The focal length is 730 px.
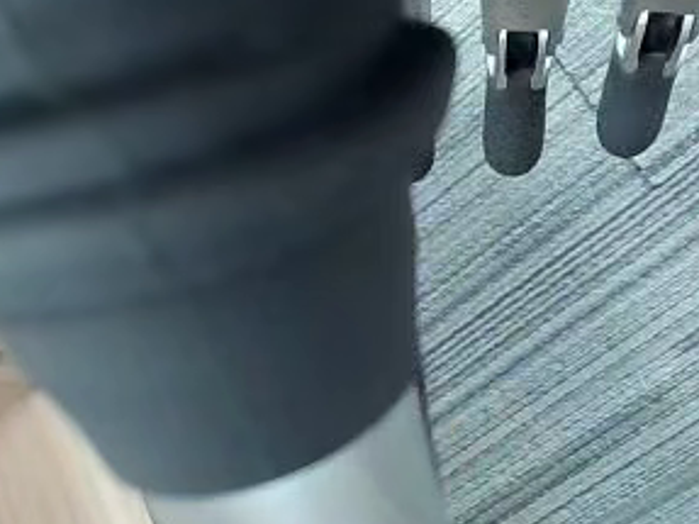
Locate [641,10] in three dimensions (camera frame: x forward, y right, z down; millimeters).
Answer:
(146, 57, -49)

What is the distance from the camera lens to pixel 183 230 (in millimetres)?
53

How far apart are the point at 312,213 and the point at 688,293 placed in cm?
56.7

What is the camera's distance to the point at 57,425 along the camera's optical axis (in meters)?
0.75

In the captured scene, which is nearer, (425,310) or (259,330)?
(259,330)

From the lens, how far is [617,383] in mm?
570

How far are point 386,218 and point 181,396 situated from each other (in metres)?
0.02

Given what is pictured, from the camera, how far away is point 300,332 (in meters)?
0.06

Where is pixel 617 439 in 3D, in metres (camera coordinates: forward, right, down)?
(0.562, 0.211, 0.140)

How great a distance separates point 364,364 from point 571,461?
1.832 feet

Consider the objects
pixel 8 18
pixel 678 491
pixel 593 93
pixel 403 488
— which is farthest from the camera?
pixel 593 93

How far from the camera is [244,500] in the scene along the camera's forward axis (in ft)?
0.23

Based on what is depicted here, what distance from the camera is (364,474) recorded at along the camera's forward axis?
2.85 inches

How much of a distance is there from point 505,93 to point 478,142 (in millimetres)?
494

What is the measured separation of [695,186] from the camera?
0.57 m

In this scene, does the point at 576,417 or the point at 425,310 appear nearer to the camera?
the point at 576,417

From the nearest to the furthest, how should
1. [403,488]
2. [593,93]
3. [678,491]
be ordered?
[403,488]
[678,491]
[593,93]

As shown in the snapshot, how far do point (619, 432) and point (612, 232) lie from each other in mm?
162

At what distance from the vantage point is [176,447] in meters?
0.07

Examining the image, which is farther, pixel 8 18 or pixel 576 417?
pixel 576 417

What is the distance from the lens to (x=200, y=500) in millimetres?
68

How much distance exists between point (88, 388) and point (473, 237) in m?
0.60

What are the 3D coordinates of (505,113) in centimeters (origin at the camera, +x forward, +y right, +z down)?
(18.8, 3.9, -3.7)
